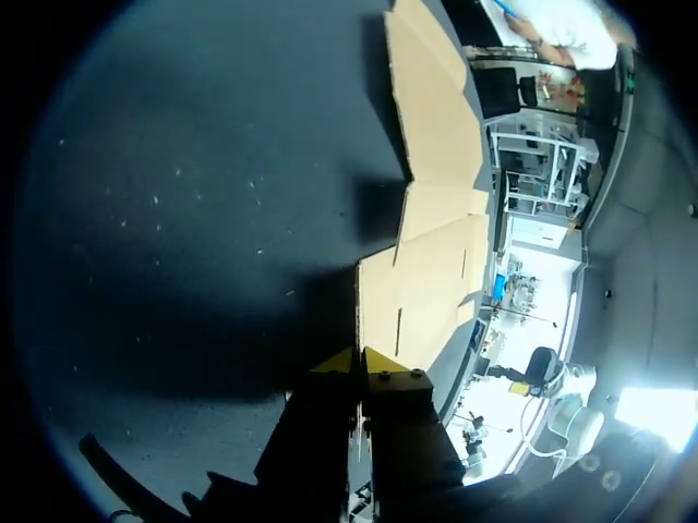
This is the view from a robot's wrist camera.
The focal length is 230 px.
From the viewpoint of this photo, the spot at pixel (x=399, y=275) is 15 centimetres away.
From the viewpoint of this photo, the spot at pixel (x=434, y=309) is 23 centimetres away.
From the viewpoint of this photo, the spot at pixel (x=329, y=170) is 8 centimetres away.
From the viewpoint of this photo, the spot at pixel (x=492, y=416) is 304 centimetres away.
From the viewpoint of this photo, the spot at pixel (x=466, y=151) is 23 centimetres away.
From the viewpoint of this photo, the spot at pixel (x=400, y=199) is 13 centimetres away.
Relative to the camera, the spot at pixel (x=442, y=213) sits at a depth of 19 centimetres.
